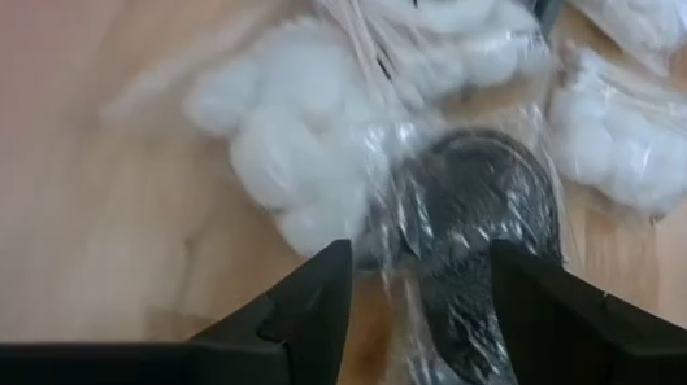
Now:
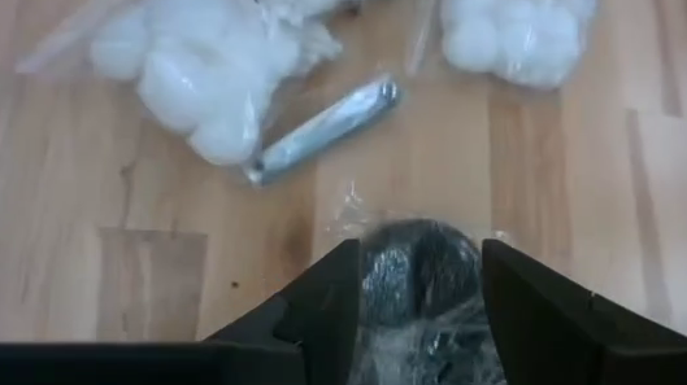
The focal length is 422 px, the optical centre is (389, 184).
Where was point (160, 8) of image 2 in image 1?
[270, 61]
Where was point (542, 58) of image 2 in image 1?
[654, 183]
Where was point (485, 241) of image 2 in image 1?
on the gripper
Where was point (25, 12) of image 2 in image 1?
[116, 37]
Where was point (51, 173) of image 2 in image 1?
[103, 229]
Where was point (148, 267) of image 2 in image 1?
hidden
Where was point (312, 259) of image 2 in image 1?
[384, 380]
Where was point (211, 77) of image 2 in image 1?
[319, 153]
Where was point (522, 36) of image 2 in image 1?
[636, 155]
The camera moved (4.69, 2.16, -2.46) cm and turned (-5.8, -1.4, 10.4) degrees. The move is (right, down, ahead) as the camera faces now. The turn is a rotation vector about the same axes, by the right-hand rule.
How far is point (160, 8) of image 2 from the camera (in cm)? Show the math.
In image 1: (270, 61)
Lens distortion: small
Without the rotation = (270, 61) rotated by (5.8, 1.4, -10.4) degrees = (253, 38)
Parallax in x = 253 - 160 = 93 px
Pixels from centre = 253 - 389 = -136 px
Depth = (focal length * move right - pixels from centre * move ahead) / parallax = (422 * 4.69 - (-136) * (-2.46)) / 93 = (1979.18 - 334.56) / 93 = 1644.62 / 93 = 17.7 cm
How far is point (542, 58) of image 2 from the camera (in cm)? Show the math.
In image 1: (654, 183)
Lens distortion: small
Without the rotation = (654, 183) rotated by (5.8, 1.4, -10.4) degrees = (663, 90)
Parallax in x = 663 - 542 = 121 px
Pixels from centre = 663 - 389 = 274 px
Depth = (focal length * move right - pixels from centre * move ahead) / parallax = (422 * 4.69 - 274 * (-2.46)) / 121 = (1979.18 - (-674.04)) / 121 = 2653.22 / 121 = 21.9 cm
